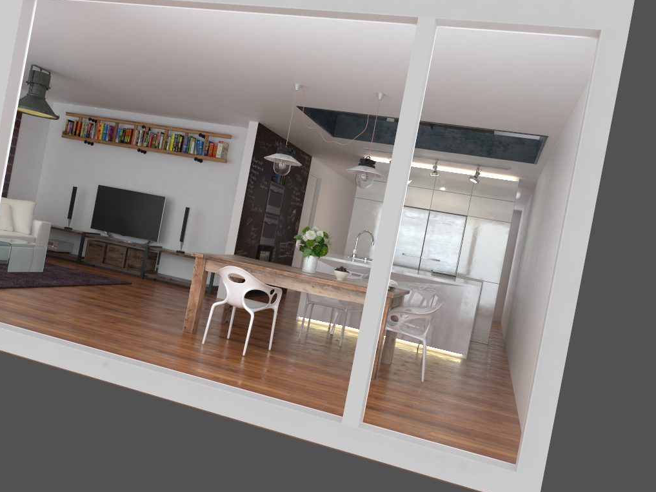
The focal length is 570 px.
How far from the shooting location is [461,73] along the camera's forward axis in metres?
4.35

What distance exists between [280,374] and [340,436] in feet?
4.66

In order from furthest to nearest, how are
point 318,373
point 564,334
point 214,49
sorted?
point 214,49 → point 318,373 → point 564,334

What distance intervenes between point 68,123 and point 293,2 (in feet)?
23.9

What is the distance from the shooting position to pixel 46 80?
6983 mm

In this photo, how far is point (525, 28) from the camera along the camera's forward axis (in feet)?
9.11

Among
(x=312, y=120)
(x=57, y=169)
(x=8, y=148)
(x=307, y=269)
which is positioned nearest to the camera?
(x=8, y=148)

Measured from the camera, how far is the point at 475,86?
4.60m

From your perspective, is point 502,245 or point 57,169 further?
point 57,169

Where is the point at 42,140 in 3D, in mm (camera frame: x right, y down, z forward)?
(-4736, -1742, 9474)

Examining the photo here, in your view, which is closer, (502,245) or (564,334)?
(564,334)

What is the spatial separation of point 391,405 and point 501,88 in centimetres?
260

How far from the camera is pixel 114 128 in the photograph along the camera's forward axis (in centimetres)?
904

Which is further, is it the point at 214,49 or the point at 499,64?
the point at 214,49

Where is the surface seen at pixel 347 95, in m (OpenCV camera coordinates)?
(0.19, -1.48, 5.63)

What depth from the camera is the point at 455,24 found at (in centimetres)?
288

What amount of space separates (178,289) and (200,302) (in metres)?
2.92

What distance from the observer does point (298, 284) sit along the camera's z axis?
5.01 m

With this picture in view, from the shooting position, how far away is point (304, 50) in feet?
14.8

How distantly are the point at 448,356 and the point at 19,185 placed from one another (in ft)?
23.7

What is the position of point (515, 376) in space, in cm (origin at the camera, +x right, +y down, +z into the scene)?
(181, 127, 555)

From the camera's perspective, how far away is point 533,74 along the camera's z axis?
161 inches

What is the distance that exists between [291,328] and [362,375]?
3.75 metres
